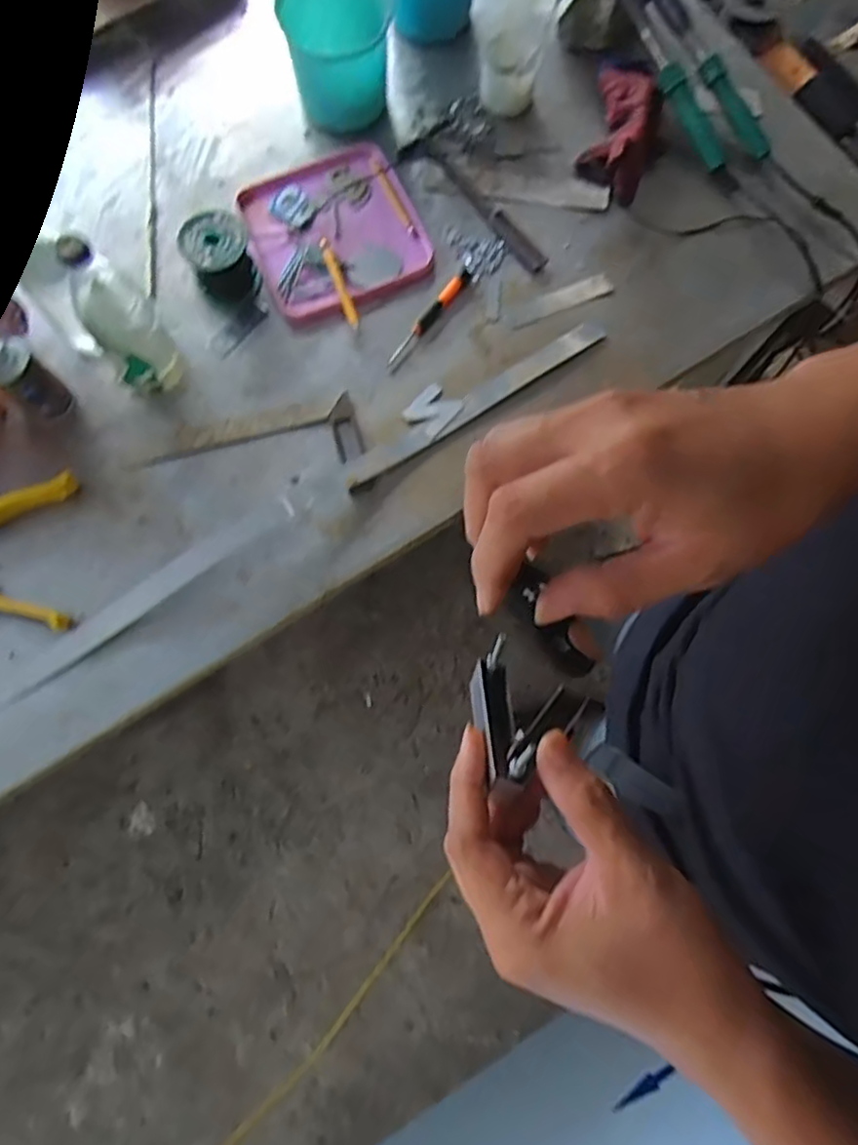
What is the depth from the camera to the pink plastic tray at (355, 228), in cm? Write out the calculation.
Opposite edges: (256, 266), (414, 206)
True span across the line of sight ~ 19.0 cm
Span in the image = sqrt((414 - 256)**2 + (266 - 206)**2) = 169 px
Focal length ~ 670 px
Distance from the camera = focal length * true span / span in the image = 670 * 19.0 / 169 = 75.3 cm
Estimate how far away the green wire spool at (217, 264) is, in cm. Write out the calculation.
Opposite edges: (197, 213), (245, 301)
True span across the line of sight ~ 10.7 cm
Span in the image = sqrt((245 - 197)**2 + (301 - 213)**2) = 100 px
Distance from the camera = focal length * true span / span in the image = 670 * 10.7 / 100 = 71.7 cm
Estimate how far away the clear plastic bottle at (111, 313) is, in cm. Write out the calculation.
Opposite edges: (59, 236), (172, 388)
True span across the line of sight ~ 18.2 cm
Span in the image = sqrt((172 - 59)**2 + (388 - 236)**2) = 189 px
Distance from the camera = focal length * true span / span in the image = 670 * 18.2 / 189 = 64.5 cm
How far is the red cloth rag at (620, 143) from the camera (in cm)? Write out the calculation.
Opposite edges: (644, 66), (611, 196)
True span across the line of sight ~ 15.7 cm
Span in the image = sqrt((644 - 611)**2 + (196 - 66)**2) = 134 px
Distance from the camera = focal length * true span / span in the image = 670 * 15.7 / 134 = 78.5 cm
